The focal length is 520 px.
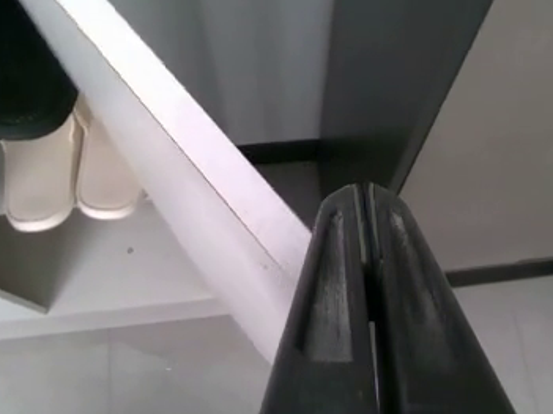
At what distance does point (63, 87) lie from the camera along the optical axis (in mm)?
391

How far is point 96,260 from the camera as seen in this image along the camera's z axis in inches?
31.90

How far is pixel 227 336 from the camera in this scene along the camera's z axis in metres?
0.923

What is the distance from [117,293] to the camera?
0.792 meters

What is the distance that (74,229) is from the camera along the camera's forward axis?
82.9 centimetres

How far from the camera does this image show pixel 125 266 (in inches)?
31.66

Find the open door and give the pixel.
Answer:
(155, 123)
